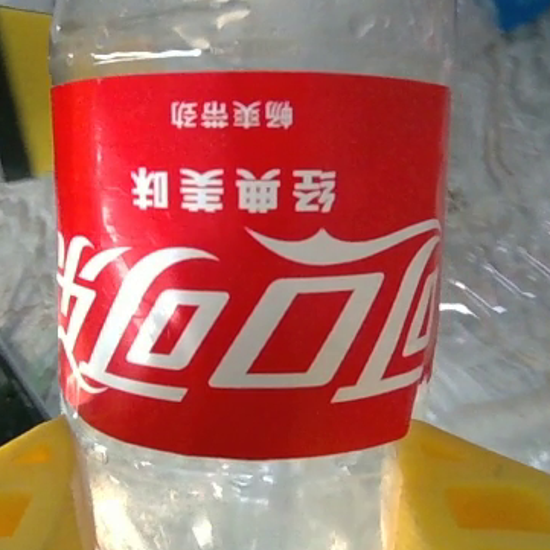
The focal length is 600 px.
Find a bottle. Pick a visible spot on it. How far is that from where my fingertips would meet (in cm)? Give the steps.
Where the fingertips would meet: at (237, 457), depth ≈ 9.3 cm
Bottle: at (252, 262), depth ≈ 6.8 cm
Forward = object depth - fingertip depth = 6.8 - 9.3 = -2.5 cm
Right of the fingertips ≈ 0.1 cm
Down from the fingertips ≈ -3.2 cm
Distance = sqrt(forward^2 + right^2 + down^2) = sqrt((-2.5)^2 + 0.1^2 + (-3.2)^2) = 4.1 cm
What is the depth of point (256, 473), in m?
0.072
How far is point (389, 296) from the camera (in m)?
0.073
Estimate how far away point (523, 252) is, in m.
0.288
